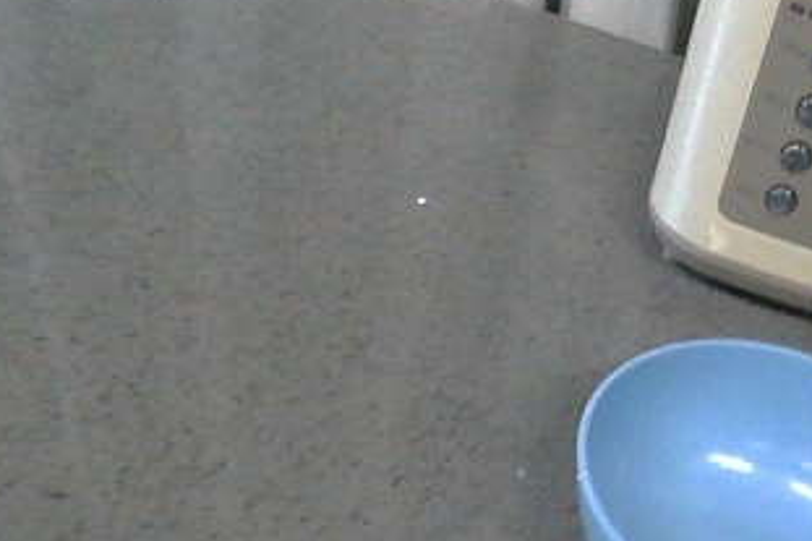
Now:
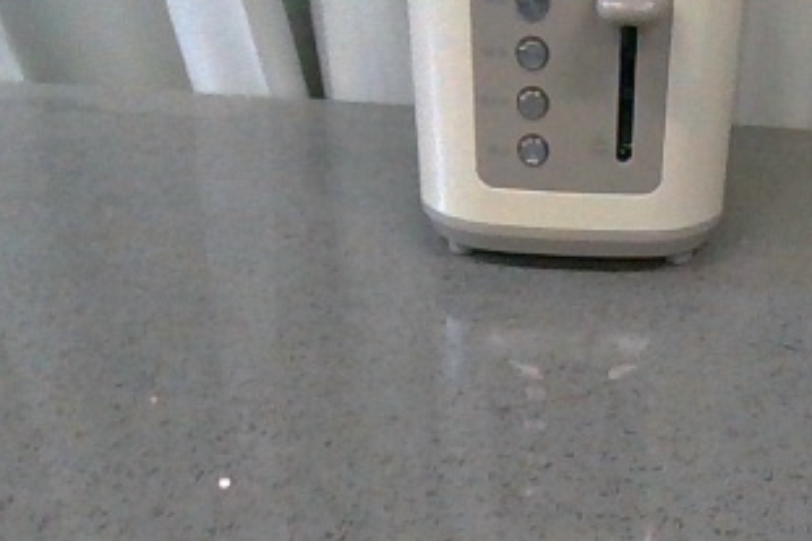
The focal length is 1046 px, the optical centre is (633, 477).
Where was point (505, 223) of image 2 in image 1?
[727, 256]
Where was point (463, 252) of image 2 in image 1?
[675, 263]
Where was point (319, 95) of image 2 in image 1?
[556, 7]
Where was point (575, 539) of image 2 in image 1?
out of view
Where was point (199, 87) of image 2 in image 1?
out of view
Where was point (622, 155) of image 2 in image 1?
out of view
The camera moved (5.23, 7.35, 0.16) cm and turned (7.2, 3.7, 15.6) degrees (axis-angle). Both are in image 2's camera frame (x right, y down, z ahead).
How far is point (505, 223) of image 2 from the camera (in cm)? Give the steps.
In image 1: (727, 256)
Lens distortion: small
Corrected for the turn = (727, 256) rotated by (-7.2, -3.7, -15.6) degrees = (615, 382)
Shift in y = 382 − 223 = 159 px
Pixels from centre = 382 − 477 = -95 px
Depth = (focal length × move down − pixels from centre × move ahead) / shift = (1046 × 7.35 − (-95) × 0.16) / 159 = (7688.1 − (-15.2)) / 159 = 7703.3 / 159 = 48.4 cm
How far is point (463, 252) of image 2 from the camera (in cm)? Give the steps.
In image 1: (675, 263)
Lens distortion: small
Corrected for the turn = (675, 263) rotated by (-7.2, -3.7, -15.6) degrees = (568, 401)
Shift in y = 401 − 252 = 149 px
Pixels from centre = 401 − 477 = -76 px
Depth = (focal length × move down − pixels from centre × move ahead) / shift = (1046 × 7.35 − (-76) × 0.16) / 149 = (7688.1 − (-12.16)) / 149 = 7700.26 / 149 = 51.7 cm
